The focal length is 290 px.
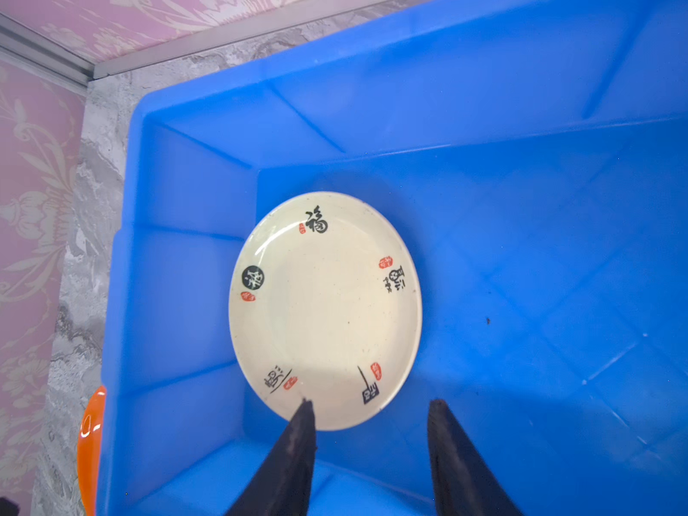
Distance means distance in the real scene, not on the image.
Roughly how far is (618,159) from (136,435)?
313 millimetres

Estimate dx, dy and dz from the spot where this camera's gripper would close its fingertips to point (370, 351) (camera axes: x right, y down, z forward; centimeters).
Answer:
(1.0, 1.1, 10.3)

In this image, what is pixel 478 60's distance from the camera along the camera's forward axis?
111 millimetres

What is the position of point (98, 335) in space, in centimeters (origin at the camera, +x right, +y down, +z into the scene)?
(-29.3, 8.6, 37.7)

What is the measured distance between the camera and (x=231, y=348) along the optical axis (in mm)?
244

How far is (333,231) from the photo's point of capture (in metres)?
0.215

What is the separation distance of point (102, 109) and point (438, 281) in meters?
0.480

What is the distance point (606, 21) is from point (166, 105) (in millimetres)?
210

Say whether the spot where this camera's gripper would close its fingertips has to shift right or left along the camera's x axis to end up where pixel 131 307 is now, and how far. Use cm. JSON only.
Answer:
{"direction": "left", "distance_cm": 13.3}

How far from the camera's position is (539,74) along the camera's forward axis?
4.49 inches

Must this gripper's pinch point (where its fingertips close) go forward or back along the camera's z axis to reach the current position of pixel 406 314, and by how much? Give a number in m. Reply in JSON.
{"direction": "forward", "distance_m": 0.086}

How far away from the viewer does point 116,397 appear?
0.590 ft

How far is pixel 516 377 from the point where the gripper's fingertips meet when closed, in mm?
115

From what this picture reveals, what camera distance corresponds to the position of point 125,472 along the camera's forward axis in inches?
7.18

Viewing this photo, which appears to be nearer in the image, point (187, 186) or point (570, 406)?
point (570, 406)

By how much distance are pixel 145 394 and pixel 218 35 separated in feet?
1.084

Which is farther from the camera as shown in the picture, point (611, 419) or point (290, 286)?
point (290, 286)

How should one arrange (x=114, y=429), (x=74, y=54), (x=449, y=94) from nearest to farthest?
(x=449, y=94), (x=114, y=429), (x=74, y=54)

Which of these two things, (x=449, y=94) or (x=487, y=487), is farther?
(x=449, y=94)

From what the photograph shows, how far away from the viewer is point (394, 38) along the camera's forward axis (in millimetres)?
110

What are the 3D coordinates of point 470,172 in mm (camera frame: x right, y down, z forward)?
(82, -51, 180)

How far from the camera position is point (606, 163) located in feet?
0.481

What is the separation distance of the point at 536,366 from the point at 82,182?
54.8 centimetres

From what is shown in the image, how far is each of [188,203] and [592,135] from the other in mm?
254

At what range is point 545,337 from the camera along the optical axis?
157 mm

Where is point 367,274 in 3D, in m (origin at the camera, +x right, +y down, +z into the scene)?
(0.018, 0.010, 0.203)

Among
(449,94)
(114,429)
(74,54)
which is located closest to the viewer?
(449,94)
